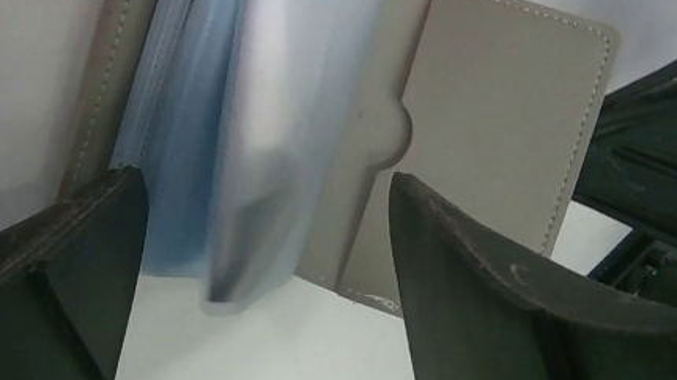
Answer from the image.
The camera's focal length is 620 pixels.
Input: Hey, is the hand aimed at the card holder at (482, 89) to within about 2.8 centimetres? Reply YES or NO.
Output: NO.
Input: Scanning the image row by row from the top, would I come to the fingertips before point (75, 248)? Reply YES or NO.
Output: YES.
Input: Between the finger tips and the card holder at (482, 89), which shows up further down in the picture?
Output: The finger tips.
